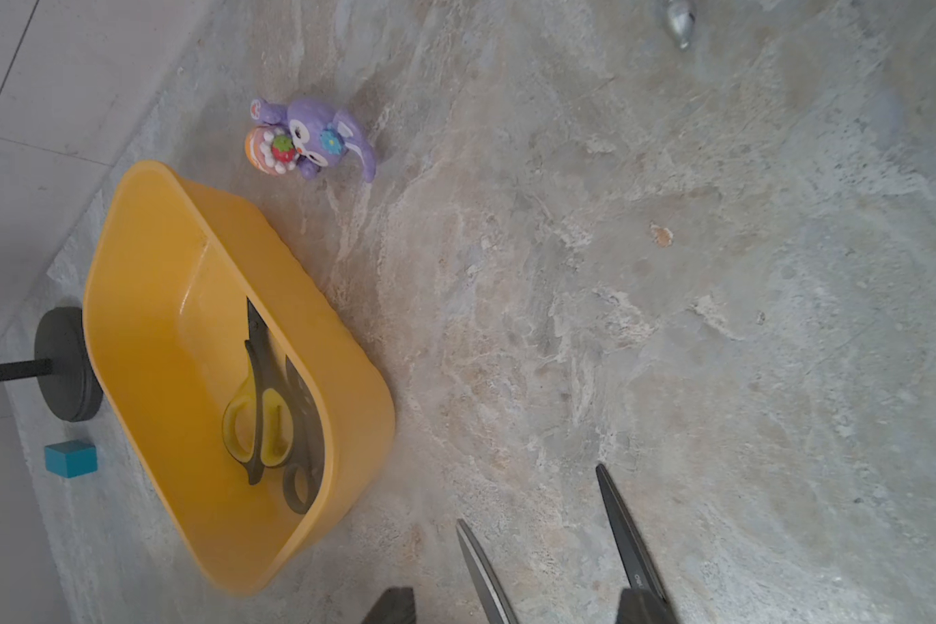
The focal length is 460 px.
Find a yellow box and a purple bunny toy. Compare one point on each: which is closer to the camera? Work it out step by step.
Yellow box: at (194, 254), depth: about 35.8 cm
Purple bunny toy: at (326, 132), depth: about 26.6 cm
Depths: 26.6 < 35.8
Closer: purple bunny toy
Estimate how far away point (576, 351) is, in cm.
23.9
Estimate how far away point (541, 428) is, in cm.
25.2
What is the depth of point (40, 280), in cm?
53.5
